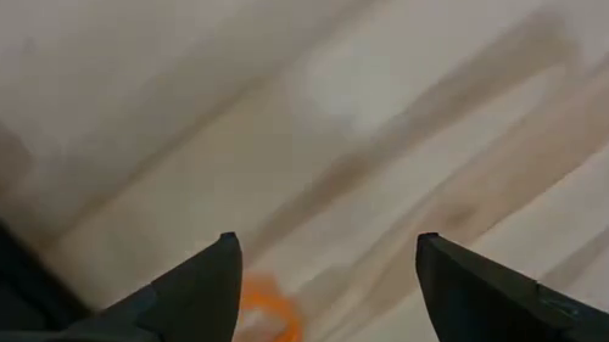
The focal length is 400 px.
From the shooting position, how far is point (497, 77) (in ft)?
0.689

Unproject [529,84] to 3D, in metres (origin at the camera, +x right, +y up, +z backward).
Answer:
(0.120, 0.046, -0.213)

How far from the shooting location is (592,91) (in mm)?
219

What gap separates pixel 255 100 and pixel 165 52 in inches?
1.88

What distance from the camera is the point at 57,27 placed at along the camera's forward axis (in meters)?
0.178

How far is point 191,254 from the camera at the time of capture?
20.5 cm

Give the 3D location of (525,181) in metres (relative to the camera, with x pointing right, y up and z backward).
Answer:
(0.124, -0.006, -0.223)

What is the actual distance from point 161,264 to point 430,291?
0.498 feet

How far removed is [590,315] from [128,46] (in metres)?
0.194

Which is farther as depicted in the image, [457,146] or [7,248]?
[457,146]

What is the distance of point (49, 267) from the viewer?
19.5cm

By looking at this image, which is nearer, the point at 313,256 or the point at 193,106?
the point at 193,106

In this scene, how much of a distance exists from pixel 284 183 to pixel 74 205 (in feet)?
0.346

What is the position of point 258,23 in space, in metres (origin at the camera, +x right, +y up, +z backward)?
(-0.022, 0.070, -0.190)

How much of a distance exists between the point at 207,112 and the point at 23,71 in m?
0.086

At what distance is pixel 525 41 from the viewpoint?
209mm

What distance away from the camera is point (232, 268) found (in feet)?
0.299

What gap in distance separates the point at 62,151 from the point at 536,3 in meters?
0.249

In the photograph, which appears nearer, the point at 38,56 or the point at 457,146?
the point at 38,56

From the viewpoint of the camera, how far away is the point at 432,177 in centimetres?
21.5

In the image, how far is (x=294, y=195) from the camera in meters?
0.207
